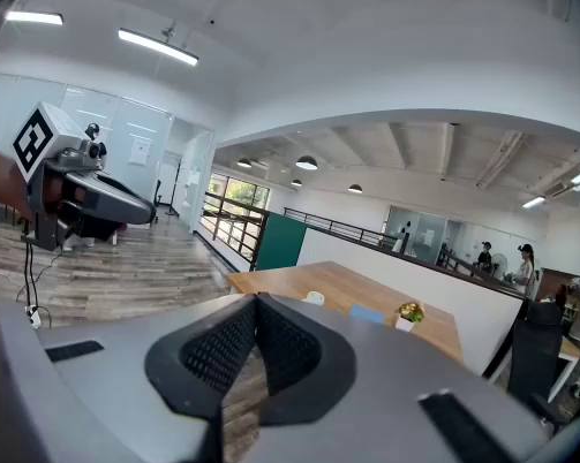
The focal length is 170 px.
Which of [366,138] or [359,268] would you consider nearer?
[359,268]

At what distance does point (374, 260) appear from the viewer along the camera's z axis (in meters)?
1.31

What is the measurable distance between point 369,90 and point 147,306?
2.92m

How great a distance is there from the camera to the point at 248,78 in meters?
2.76

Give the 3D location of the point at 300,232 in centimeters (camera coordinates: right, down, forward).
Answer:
(11.1, 0.7, 185.4)

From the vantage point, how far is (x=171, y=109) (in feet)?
8.12

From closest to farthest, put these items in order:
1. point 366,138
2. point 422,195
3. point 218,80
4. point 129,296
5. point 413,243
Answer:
point 129,296
point 218,80
point 366,138
point 422,195
point 413,243

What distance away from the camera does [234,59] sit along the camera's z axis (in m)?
2.20

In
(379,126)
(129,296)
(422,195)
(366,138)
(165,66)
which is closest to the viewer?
(129,296)

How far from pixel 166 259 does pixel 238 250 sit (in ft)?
3.87

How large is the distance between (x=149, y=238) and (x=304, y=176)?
6443mm

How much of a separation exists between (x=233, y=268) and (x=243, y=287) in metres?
2.03

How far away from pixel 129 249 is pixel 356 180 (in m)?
7.52

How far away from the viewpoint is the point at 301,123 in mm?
1941

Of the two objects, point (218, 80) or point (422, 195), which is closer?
point (218, 80)

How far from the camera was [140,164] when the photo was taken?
2415mm

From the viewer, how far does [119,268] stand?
1.42 m

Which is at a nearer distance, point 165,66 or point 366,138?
point 165,66

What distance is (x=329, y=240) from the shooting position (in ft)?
5.18

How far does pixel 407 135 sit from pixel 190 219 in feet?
19.97

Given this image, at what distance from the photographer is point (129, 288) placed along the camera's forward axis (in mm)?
1269

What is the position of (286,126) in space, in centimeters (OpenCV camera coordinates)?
(-1.3, -141.8, 209.9)

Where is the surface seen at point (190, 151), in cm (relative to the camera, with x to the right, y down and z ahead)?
(-283.8, -229.8, 417.3)
